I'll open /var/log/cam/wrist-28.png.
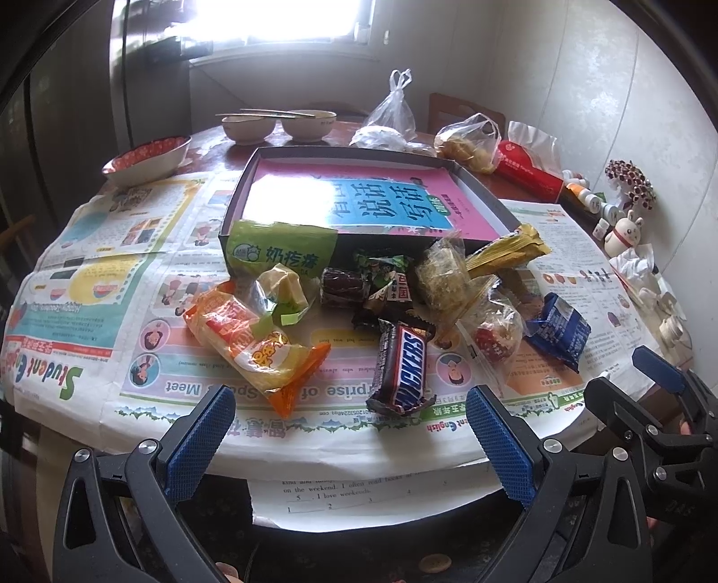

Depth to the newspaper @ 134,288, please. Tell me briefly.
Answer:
About 0.187 metres from the camera.
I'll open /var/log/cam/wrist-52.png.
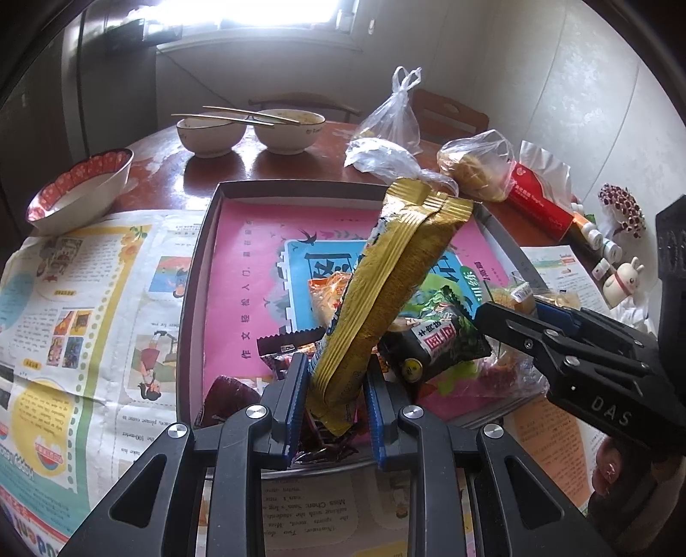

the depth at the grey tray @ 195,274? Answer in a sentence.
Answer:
That's 0.148 metres.
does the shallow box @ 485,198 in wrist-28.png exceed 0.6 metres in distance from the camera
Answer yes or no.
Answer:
no
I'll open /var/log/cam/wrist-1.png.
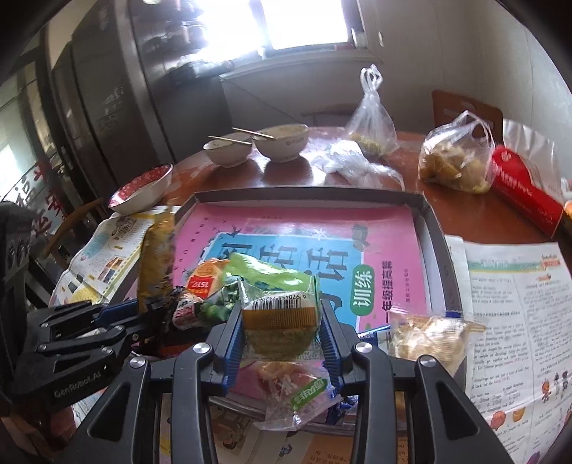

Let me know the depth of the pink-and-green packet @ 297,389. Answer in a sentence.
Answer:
That's 0.091 metres.
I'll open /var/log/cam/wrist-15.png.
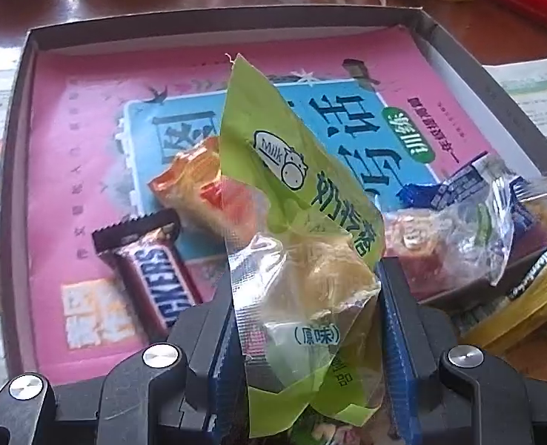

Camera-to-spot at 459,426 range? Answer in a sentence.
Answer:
It's 0.069 metres away.
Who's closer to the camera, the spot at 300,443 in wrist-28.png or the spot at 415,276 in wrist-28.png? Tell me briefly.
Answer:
Should be the spot at 300,443 in wrist-28.png.
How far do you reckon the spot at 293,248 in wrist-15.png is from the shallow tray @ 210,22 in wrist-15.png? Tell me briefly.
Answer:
About 0.238 metres apart.
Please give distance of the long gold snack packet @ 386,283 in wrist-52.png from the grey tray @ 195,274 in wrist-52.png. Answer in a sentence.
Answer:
I get 0.119 metres.
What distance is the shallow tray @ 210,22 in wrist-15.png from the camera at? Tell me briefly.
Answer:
Looks like 0.292 metres.
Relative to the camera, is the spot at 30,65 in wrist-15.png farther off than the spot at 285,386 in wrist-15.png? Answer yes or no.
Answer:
yes
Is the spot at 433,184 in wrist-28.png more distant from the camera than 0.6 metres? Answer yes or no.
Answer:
no
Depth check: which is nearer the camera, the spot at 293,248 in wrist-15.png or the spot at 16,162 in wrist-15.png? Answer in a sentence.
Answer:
That would be the spot at 293,248 in wrist-15.png.
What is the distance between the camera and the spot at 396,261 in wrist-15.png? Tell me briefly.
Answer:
0.114 metres from the camera.
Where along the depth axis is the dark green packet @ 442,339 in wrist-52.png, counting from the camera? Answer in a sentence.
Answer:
The dark green packet @ 442,339 in wrist-52.png sits about 0.120 metres away.
